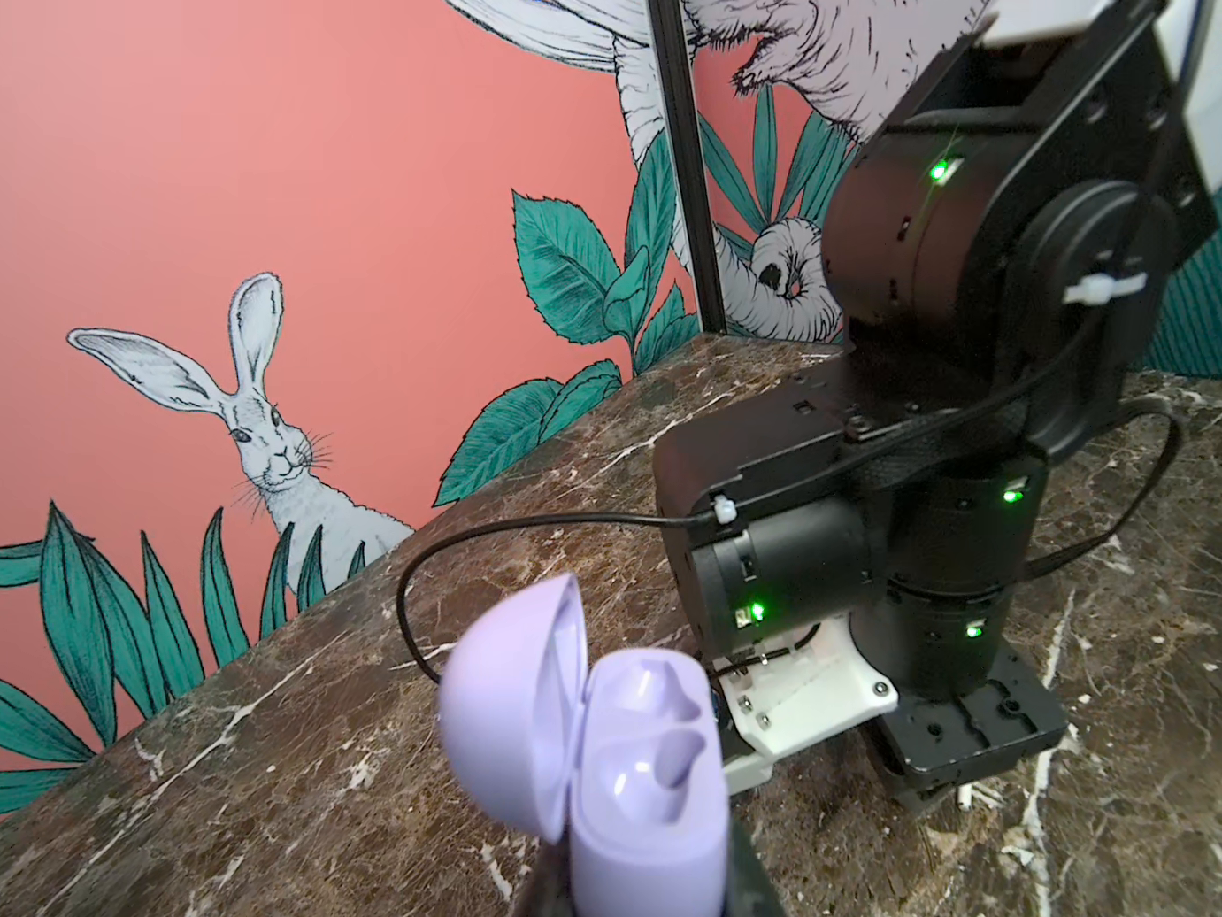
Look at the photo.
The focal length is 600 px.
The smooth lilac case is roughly 0.028 m across.
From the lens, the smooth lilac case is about 0.073 m away.
